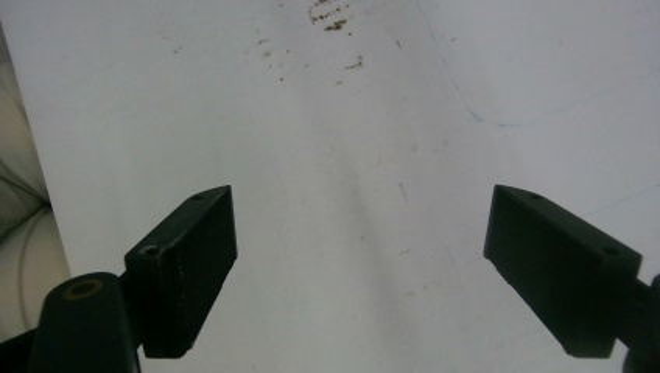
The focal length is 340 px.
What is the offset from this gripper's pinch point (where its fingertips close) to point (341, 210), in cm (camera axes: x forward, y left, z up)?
(11.9, 0.0, -1.0)

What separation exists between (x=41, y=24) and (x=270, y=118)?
19.5 centimetres

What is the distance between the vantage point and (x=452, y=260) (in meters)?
0.225

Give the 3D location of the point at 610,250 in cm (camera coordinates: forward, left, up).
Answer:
(6.6, -5.5, -1.3)

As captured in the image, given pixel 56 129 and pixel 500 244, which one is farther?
pixel 56 129

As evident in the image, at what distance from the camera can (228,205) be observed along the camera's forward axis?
94 millimetres

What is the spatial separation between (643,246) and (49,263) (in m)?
0.520

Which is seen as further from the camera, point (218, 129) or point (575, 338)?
point (218, 129)

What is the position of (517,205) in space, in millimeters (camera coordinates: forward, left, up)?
(88, -49, -5)

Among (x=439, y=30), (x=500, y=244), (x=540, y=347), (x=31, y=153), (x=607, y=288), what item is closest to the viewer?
(x=607, y=288)

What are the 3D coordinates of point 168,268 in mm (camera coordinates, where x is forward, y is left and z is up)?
(66, 31, -16)

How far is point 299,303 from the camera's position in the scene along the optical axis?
0.744 feet

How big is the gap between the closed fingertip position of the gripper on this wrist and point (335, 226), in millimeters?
120

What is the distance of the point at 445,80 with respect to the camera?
237mm

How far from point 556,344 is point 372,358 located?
119 mm

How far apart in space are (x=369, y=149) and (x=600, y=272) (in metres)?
0.177

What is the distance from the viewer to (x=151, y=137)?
24.3cm

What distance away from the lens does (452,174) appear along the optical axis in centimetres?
23.0

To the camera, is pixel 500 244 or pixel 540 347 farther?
pixel 540 347

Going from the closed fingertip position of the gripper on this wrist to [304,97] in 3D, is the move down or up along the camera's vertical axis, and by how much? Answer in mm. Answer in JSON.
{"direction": "up", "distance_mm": 70}

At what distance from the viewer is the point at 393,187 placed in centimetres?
23.1

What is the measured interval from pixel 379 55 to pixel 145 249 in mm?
217

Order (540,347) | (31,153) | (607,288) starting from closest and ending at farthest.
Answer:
1. (607,288)
2. (540,347)
3. (31,153)

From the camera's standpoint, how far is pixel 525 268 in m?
0.086

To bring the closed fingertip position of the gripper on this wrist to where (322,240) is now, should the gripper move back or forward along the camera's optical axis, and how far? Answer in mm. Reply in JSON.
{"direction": "forward", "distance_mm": 118}

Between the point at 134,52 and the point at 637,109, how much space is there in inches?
14.14

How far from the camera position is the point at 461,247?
0.225 metres
